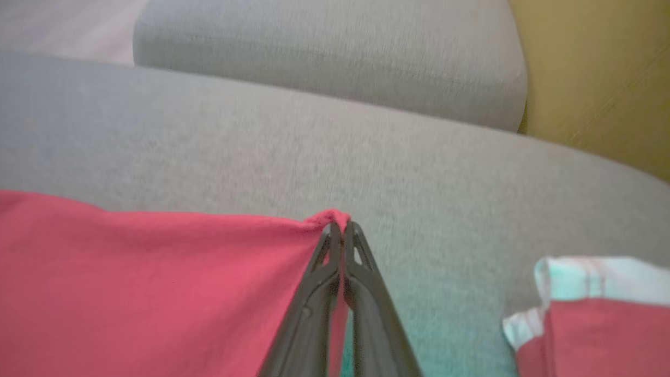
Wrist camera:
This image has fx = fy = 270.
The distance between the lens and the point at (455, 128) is 21.1 centimeters.
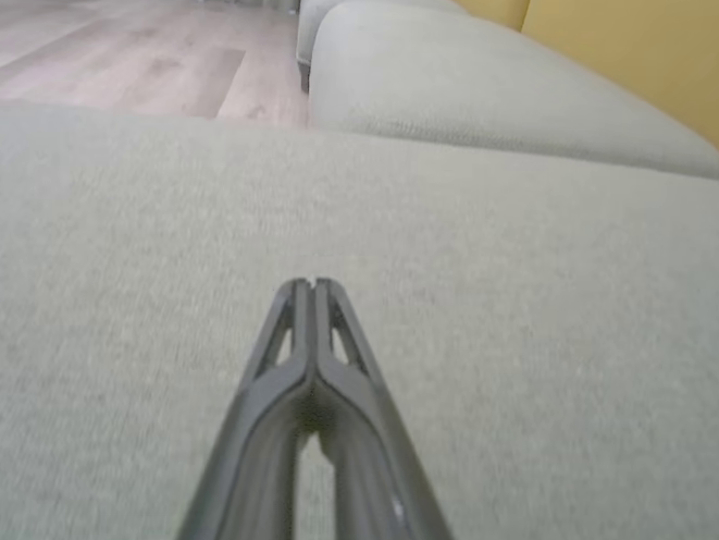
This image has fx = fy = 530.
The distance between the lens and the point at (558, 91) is 79.3 centimeters.
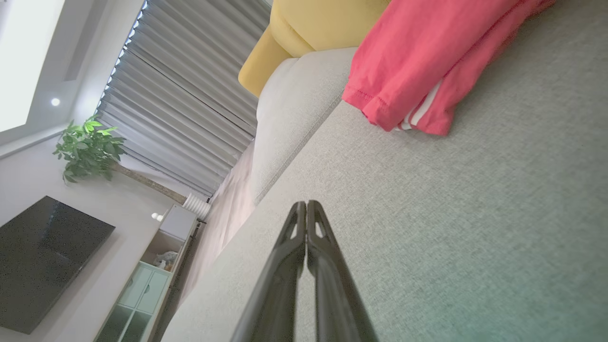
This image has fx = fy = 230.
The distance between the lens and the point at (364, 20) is 54.3 centimeters.
